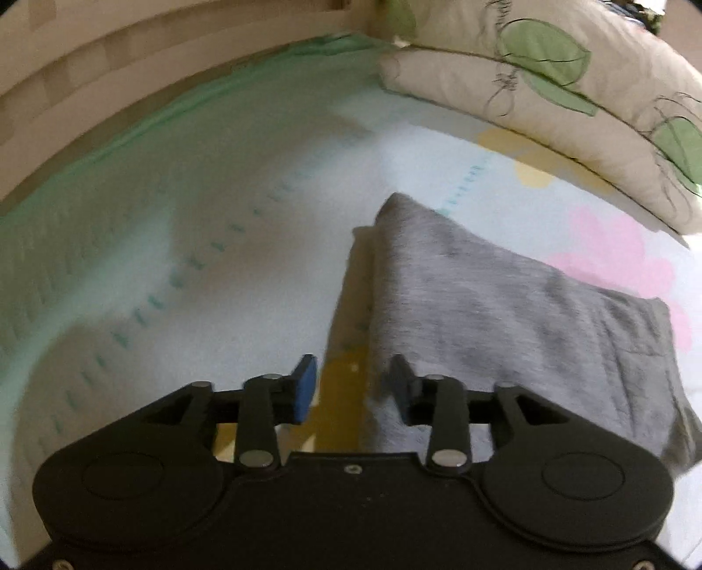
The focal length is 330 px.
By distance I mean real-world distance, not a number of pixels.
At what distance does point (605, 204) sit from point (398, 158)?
30.1cm

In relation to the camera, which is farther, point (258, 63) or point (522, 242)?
point (258, 63)

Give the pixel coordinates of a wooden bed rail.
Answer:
(110, 79)

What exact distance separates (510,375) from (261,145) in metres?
0.384

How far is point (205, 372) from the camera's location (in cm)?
20.6

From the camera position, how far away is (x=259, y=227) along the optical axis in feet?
0.960

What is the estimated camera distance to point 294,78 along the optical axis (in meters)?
0.559

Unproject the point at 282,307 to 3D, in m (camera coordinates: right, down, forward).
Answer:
(-0.055, 0.010, 0.241)

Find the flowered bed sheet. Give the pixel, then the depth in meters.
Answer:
(219, 245), 0.278 meters

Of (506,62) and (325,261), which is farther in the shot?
(506,62)

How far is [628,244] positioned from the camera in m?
0.307

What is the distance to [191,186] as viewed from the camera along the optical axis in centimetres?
33.4

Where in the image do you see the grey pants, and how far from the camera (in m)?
(504, 315), 0.200 m

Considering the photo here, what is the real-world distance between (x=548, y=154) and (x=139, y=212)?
1.914 feet

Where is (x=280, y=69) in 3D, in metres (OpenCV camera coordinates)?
(-0.171, -0.503, 0.603)

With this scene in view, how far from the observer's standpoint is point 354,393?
0.675 feet

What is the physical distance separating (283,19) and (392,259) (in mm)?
710

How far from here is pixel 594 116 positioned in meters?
0.360

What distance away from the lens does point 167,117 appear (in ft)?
1.496

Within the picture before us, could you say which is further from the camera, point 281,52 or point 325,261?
point 281,52
